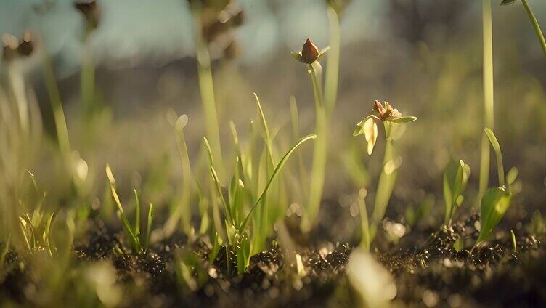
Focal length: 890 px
Prompt: Based on this photo, what's the distance between the drooping flower located at (379, 116) and the young shoot located at (388, 161)?
Response: 35 millimeters.

Prompt: Based on this photo, what's the distance between the sprouting plant located at (321, 130) and the green grass blade located at (274, 175)?
Response: 44 millimeters.

Prompt: Based on this photo, what's the distance between the spot at pixel (276, 219) and the small sprout located at (454, 187)?
Response: 69 millimeters.

Prompt: Based on this photo, what's the distance between the spot at pixel (511, 240) and the spot at pixel (14, 67)?
Response: 211 millimeters.

Prompt: how far away is the young shoot located at (388, 161) from the camera in this shot
Response: 343 millimeters.

Prompt: What's the camera depth reading for the small sprout located at (454, 187)?
Response: 332 millimeters.

Prompt: camera to the green grass blade located at (274, 175) distance pls
Response: 314 millimeters.

